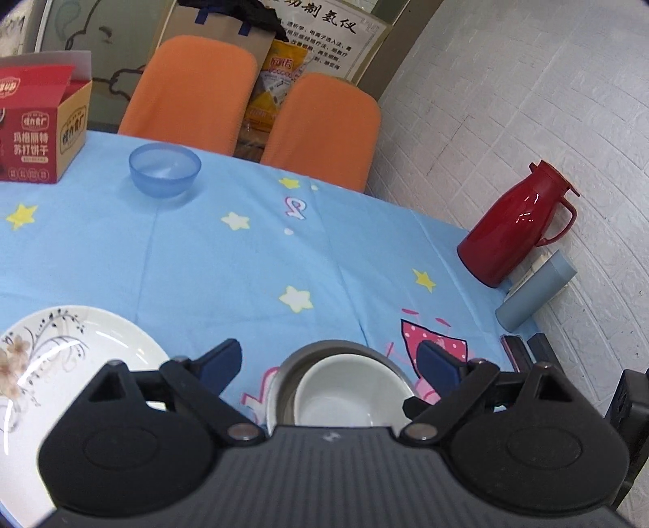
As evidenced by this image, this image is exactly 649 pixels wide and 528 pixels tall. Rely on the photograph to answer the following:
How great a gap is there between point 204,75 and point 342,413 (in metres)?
0.903

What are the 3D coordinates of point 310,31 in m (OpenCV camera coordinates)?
(-0.106, -1.039, 1.008)

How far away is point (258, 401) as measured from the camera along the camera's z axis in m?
0.236

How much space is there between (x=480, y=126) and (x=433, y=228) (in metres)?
0.418

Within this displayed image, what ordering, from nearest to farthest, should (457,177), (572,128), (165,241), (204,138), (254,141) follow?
(165,241)
(572,128)
(204,138)
(457,177)
(254,141)

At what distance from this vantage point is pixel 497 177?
2.360 ft

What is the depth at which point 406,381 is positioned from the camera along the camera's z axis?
0.264 m

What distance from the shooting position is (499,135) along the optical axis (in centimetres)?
71.0

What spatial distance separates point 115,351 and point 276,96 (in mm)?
1210

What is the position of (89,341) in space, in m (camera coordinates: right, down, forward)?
(-0.188, 0.054, 0.170)

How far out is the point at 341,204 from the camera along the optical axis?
0.545 m

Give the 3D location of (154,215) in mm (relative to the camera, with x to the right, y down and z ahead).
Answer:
(-220, -67, 318)

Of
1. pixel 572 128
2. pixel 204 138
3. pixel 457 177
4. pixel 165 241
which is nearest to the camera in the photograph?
pixel 165 241

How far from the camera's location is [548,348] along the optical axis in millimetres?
497

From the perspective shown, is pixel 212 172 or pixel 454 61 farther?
pixel 454 61

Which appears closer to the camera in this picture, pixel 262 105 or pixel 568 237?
pixel 568 237

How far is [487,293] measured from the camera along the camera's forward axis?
58.8 cm

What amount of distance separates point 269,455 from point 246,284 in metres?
0.282

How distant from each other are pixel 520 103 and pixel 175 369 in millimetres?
948

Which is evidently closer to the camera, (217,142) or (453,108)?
(217,142)

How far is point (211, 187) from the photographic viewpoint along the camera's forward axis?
407mm

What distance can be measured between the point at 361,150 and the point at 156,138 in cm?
68.6

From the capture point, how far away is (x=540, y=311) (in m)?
0.570
